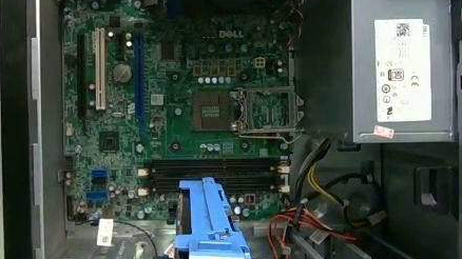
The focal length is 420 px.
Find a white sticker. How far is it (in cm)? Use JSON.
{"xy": [401, 40], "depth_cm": 31.5}
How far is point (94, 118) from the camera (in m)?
0.45
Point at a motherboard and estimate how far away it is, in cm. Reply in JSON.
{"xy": [176, 98], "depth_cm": 45.1}
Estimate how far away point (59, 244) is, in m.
0.43
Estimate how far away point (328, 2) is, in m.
0.36
